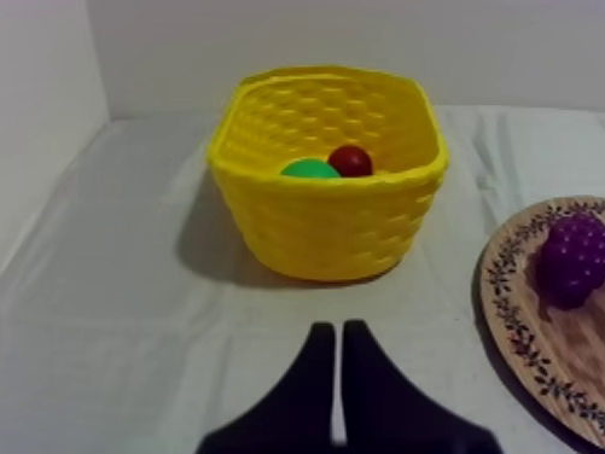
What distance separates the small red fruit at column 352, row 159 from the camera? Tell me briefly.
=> It's 44.9 cm away.
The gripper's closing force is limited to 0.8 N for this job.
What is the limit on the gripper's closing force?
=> 0.8 N
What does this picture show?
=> A basket with two round items in it stands on a pale cloth, with a patterned round plate holding a bunch of toy-like grapes to the right and dark gripper fingers at the bottom edge.
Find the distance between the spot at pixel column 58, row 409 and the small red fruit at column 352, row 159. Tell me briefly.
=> Estimated: 34.2 cm.
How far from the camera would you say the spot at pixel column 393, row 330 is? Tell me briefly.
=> The depth is 34.1 cm.
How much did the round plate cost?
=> I can't tell the plate's price from the photo.
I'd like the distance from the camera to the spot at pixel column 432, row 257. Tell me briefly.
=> Roughly 39.6 cm from the viewpoint.
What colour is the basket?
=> The basket is yellow.
